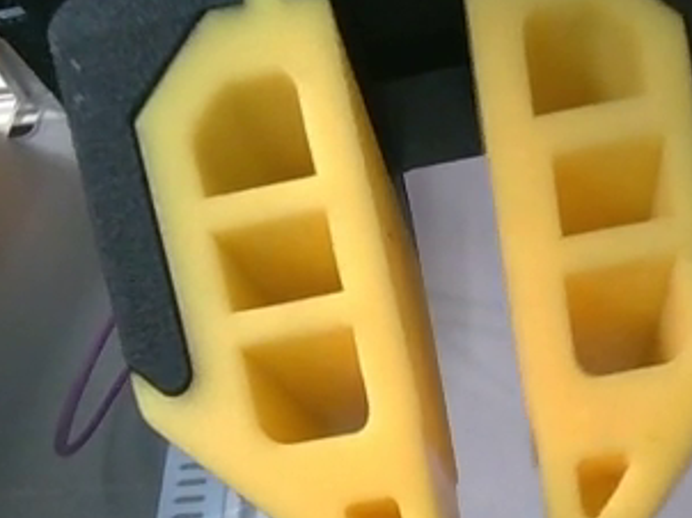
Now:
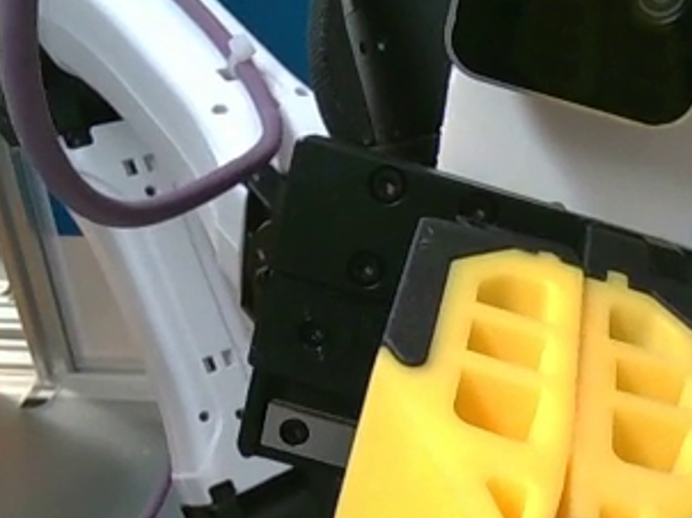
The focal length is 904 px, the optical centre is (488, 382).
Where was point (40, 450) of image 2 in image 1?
[39, 180]
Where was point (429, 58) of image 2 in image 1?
out of view
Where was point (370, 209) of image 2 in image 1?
moved
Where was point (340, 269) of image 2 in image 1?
moved
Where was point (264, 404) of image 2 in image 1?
moved
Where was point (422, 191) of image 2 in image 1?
moved
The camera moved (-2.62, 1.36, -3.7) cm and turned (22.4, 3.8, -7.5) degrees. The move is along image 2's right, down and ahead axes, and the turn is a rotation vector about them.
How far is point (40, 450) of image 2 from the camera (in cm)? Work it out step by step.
Same point in image 1: (39, 180)
Lens distortion: small
With the camera's turn undone = (39, 180) rotated by (-22.4, -3.8, 7.5) degrees = (-20, 475)
Disparity in x = -20 - 40 = -60 px
Pixels from centre = -20 - 488 = -508 px
Depth = (focal length * move right - pixels from centre * move ahead) / disparity = (904 * (-2.62) - (-508) * (-3.7)) / (-60) = (-2368.48 - 1879.6) / (-60) = -4248.08 / (-60) = 70.8 cm
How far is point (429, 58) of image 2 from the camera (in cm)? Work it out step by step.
Same point in image 1: out of view, so can't triangulate
Depth by eye: about 21.5 cm
